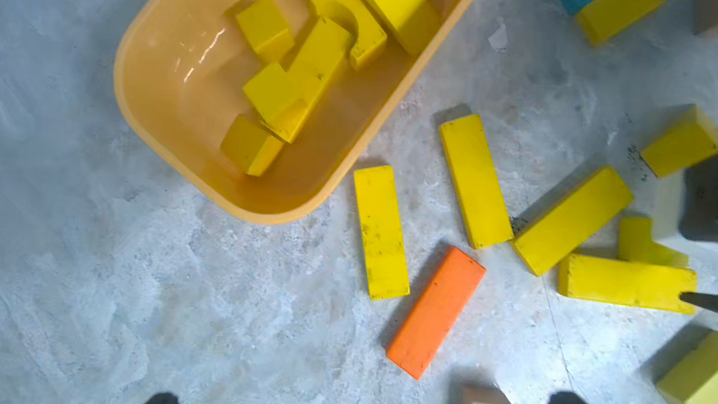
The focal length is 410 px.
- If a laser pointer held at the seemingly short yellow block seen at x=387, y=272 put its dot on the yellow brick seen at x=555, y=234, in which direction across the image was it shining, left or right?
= right
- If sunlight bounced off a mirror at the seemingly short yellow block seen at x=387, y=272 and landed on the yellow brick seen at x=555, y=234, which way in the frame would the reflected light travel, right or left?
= right
